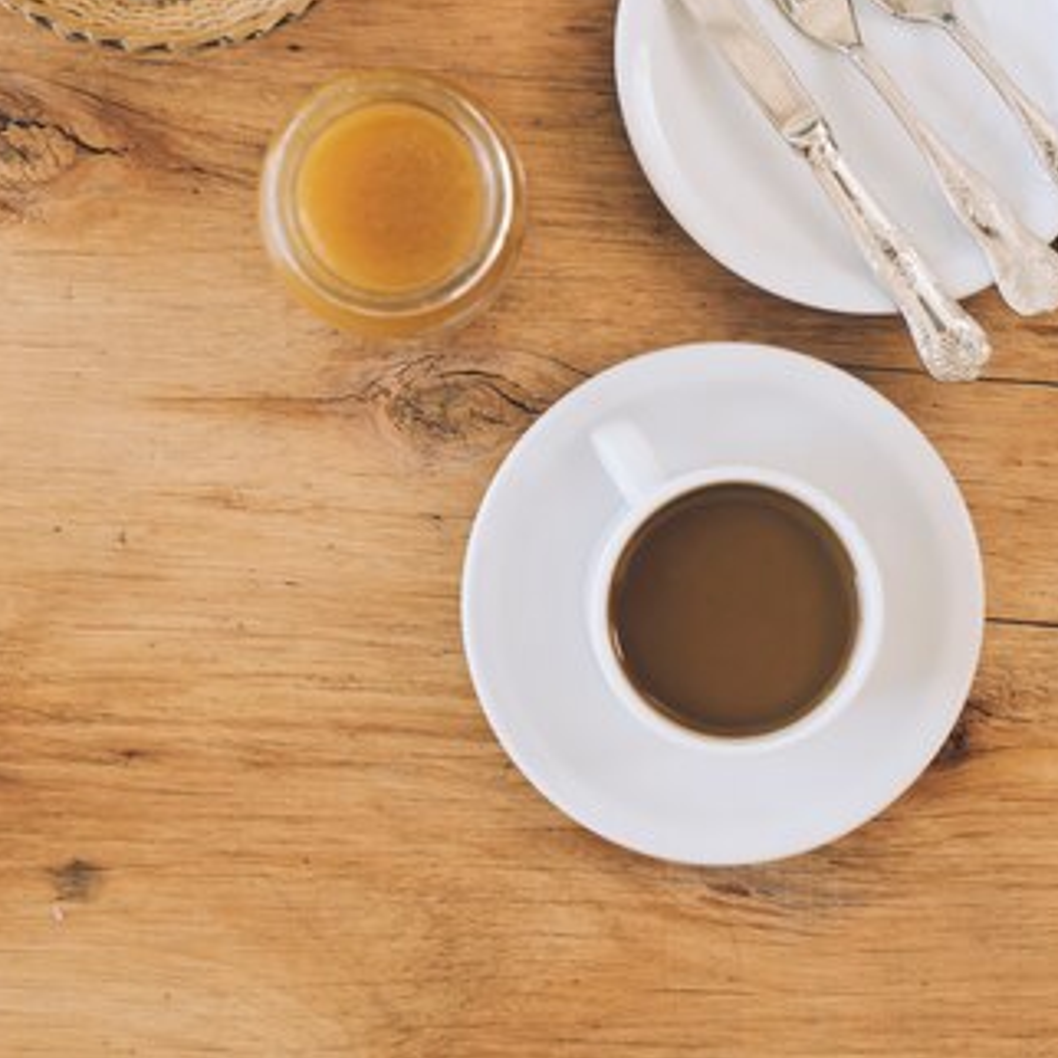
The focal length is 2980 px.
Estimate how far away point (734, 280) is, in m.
0.935
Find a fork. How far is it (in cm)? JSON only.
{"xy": [947, 165], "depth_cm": 90.5}
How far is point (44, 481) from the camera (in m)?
0.929
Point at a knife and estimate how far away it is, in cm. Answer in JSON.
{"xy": [800, 123], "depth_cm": 90.3}
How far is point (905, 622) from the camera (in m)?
0.911
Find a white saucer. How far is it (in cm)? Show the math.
Pixel: (570, 537)
Endpoints: (530, 780), (911, 425)
Size in the image = √((911 - 530)² + (780 - 425)²) = 521 px
Physical size ≈ 15.9 cm
Distance from the camera = focal length × physical size / size in the image = 2980 × 15.9 / 521 = 90.9 cm
